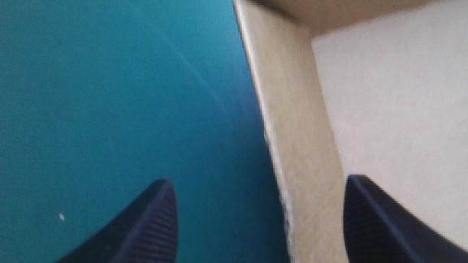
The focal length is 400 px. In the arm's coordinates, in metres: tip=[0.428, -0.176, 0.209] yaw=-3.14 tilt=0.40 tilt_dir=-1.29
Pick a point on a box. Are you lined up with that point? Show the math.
Box: at (382, 40)
Spot straight below the gripper: (284, 155)
Offset right in the image ~ 0.060 m
Offset up in the image ~ 0.069 m
Image right, in the arm's axes = (cos(yaw), sin(yaw)) = (cos(-3.14), sin(-3.14)) = (-1.000, -0.002)
Image up, in the arm's axes = (-sin(yaw), cos(yaw)) = (0.002, -1.000)
Move = offset right * image right + offset up * image up = 0.060 * (-1.000, -0.002) + 0.069 * (0.002, -1.000) = (-0.060, -0.069) m
New position = tip + move = (0.428, -0.176) + (-0.060, -0.069) = (0.368, -0.245) m
Distance to move = sqrt((-0.060)**2 + (-0.069)**2) = 0.091 m
Lined up (within 0.02 m)? 0.091 >= 0.02, so no
